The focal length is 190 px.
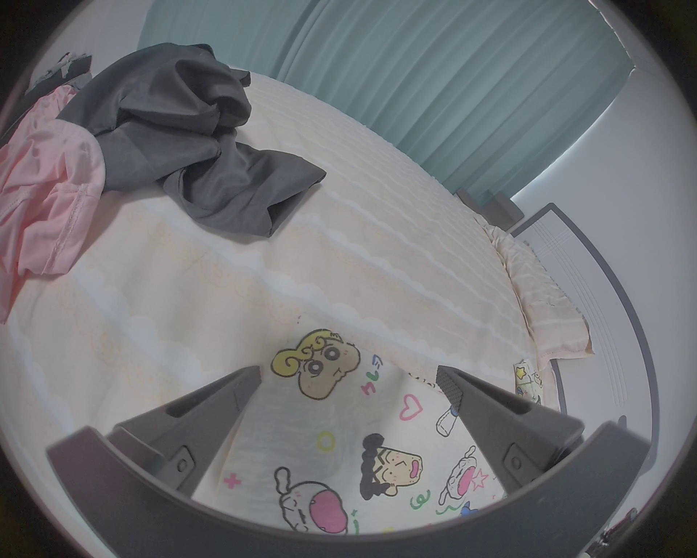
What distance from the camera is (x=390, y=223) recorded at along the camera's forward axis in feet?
0.867

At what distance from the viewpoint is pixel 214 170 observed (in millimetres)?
132

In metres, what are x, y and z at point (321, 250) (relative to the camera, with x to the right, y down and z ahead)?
(-0.024, -0.026, 0.164)

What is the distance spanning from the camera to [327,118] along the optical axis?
488 millimetres

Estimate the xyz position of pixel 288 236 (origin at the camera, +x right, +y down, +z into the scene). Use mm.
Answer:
(-51, -36, 153)

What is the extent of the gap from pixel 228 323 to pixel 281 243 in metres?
0.076

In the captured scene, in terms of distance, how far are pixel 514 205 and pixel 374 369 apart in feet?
5.126

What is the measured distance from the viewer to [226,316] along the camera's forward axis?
0.097 meters

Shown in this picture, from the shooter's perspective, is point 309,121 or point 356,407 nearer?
point 356,407

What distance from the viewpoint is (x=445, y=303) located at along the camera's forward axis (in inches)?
9.04

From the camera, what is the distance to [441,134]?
900 millimetres

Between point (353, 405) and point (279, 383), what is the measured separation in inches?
1.95

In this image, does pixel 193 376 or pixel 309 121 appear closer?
pixel 193 376

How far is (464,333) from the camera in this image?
0.715 ft

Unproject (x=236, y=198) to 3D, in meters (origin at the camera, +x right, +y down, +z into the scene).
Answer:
(-0.083, -0.060, 0.120)

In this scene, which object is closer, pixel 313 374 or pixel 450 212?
pixel 313 374

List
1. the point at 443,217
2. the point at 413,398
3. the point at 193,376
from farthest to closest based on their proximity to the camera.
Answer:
the point at 443,217
the point at 413,398
the point at 193,376

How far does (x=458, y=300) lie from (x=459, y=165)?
1264 millimetres

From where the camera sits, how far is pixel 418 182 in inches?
21.36

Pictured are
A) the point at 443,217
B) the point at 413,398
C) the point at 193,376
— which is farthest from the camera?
the point at 443,217

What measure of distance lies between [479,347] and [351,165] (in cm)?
37.0

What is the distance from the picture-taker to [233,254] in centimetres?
11.9

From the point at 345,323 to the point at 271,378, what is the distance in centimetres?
6.4
